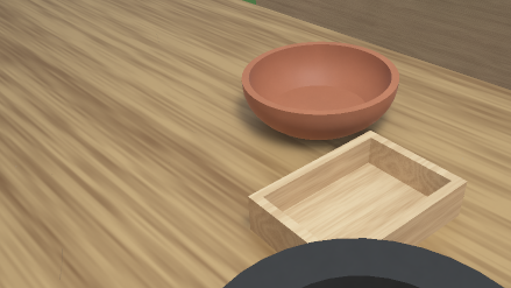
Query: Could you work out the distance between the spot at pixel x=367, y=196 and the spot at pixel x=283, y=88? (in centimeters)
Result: 12
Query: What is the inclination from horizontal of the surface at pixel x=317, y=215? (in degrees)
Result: 0
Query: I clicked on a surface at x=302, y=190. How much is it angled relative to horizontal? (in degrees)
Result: 90
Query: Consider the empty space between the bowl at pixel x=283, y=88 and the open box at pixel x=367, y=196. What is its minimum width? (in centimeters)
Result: 1
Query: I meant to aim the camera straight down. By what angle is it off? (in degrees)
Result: 56
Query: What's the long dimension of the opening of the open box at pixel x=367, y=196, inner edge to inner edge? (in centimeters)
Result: 8
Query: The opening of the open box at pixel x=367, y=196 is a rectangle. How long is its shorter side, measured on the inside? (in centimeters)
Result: 5
